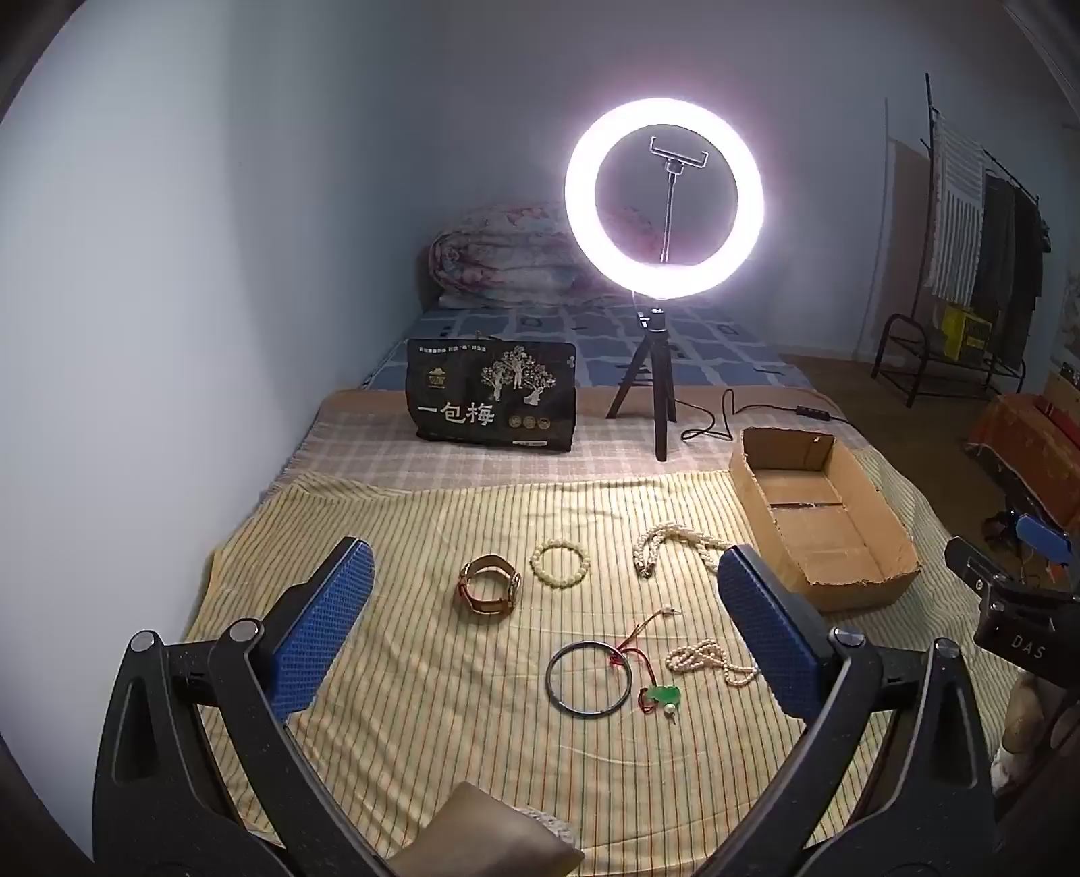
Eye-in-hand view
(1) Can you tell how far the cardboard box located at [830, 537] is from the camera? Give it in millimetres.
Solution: 402 millimetres.
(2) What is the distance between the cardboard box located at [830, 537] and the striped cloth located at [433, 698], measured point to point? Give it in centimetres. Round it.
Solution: 46 centimetres.
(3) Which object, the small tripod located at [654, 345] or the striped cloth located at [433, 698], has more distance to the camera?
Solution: The small tripod.
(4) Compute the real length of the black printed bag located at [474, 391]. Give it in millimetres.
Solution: 238 millimetres.
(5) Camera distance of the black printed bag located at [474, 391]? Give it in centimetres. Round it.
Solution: 56 centimetres.
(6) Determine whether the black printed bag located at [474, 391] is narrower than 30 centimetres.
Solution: Yep.
